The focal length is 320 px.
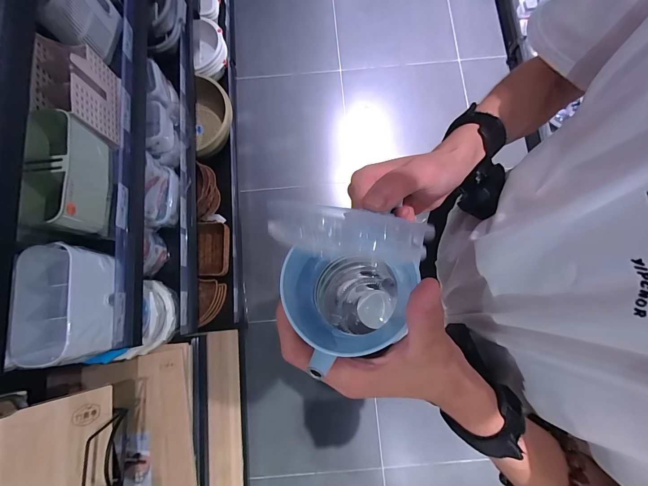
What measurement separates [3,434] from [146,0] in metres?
1.206

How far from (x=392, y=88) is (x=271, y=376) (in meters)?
1.496

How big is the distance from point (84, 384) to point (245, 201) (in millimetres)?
887

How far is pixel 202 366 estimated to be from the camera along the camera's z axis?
99.3 cm

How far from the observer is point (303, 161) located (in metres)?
1.621

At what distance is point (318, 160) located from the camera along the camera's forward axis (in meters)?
1.669

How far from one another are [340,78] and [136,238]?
1295 millimetres

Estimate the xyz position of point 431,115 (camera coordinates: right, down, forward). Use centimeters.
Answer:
(56.9, -67.6, 167.3)

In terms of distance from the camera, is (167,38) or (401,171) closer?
(401,171)

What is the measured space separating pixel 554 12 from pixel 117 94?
32.30 inches

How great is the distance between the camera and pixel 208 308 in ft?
3.810

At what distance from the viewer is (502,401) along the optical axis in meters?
0.236

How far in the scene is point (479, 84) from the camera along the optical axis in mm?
1620

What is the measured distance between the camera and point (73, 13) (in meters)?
0.649

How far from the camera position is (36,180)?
1.835 feet

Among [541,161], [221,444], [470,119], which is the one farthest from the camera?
[221,444]

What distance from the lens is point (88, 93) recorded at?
0.621 m

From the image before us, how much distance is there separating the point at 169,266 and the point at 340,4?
1528mm

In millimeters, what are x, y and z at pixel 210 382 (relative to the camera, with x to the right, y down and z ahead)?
(-398, 487, 1104)

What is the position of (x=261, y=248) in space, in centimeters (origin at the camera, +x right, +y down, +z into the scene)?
(-28.8, 2.3, 145.4)

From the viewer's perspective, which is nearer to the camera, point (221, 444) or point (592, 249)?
point (592, 249)

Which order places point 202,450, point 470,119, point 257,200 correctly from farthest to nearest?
point 257,200, point 202,450, point 470,119

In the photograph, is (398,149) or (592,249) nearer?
(592,249)
